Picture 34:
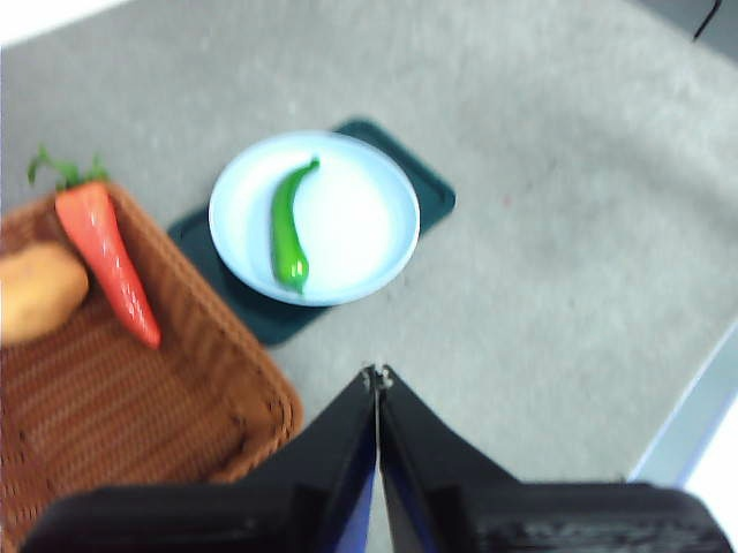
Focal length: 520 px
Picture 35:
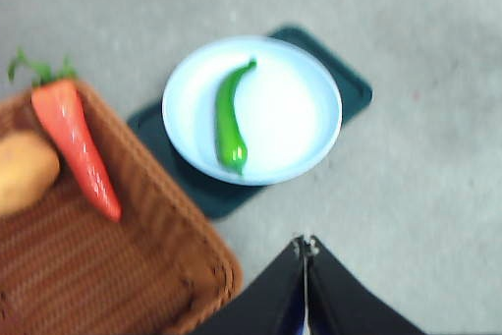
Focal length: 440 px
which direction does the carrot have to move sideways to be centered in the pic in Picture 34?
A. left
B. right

B

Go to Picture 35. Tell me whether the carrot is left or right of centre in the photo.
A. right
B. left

B

